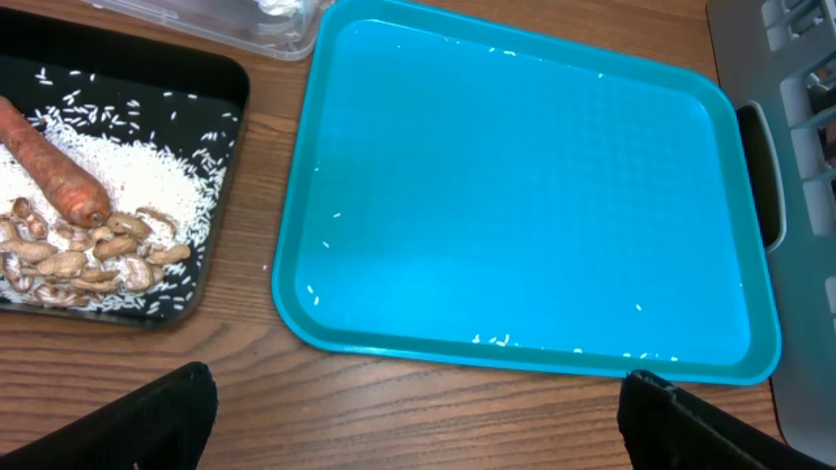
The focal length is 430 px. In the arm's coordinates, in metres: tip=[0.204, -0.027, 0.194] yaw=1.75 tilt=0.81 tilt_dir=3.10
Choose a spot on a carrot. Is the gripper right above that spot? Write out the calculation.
Carrot: pixel (59, 183)
Where the gripper would land: (346, 381)
Offset right in the picture ≈ -0.181 m
Offset up in the picture ≈ 0.111 m
Picture right, in the arm's axes = (cos(yaw), sin(yaw)) = (cos(1.75), sin(1.75)) = (-0.178, 0.984)
Picture up, in the arm's axes = (-sin(yaw), cos(yaw)) = (-0.984, -0.178)
Move = offset right × picture right + offset up × picture up = -0.181 × (-0.178, 0.984) + 0.111 × (-0.984, -0.178) = (-0.077, -0.198) m
Goal = tip + move = (0.204, -0.027) + (-0.077, -0.198) = (0.127, -0.225) m
Length of the move = √((-0.077)² + (-0.198)²) = 0.212 m
Lined up (within 0.02 m)? 0.212 ≥ 0.02, so no
